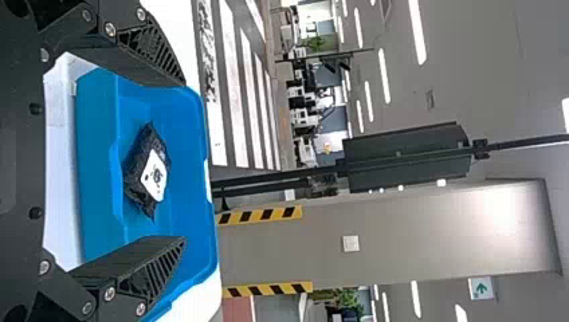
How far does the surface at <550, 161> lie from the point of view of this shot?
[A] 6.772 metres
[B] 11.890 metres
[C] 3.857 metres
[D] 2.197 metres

[D] 2.197 metres

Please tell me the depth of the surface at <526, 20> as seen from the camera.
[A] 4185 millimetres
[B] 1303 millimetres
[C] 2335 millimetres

[C] 2335 millimetres

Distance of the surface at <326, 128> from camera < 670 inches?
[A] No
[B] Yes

[B] Yes

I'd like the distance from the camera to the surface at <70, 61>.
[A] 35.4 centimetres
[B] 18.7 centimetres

[A] 35.4 centimetres

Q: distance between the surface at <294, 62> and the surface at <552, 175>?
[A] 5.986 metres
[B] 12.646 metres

[A] 5.986 metres

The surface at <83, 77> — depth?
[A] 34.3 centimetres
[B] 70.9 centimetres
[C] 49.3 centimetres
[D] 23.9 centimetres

[A] 34.3 centimetres

